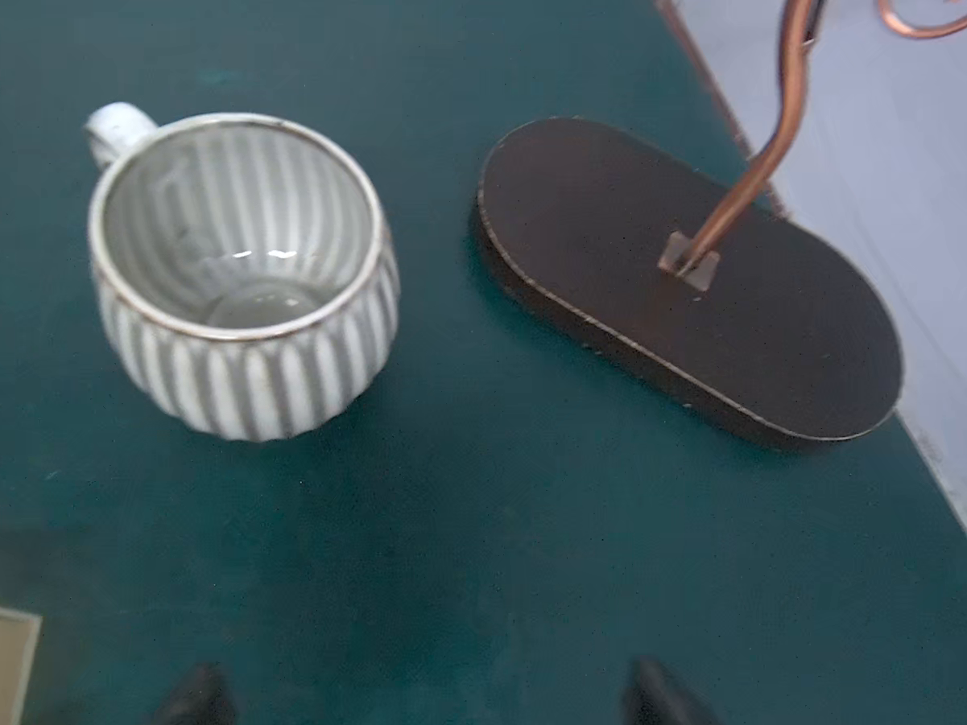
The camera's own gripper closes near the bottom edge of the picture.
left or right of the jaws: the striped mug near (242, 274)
left
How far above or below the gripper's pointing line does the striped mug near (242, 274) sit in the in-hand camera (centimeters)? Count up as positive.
2.7
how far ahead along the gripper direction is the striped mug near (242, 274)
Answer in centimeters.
16.3
